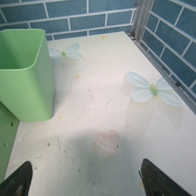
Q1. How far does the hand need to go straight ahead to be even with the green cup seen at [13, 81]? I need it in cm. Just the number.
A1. 5.0

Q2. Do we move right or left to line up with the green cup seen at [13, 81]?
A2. left

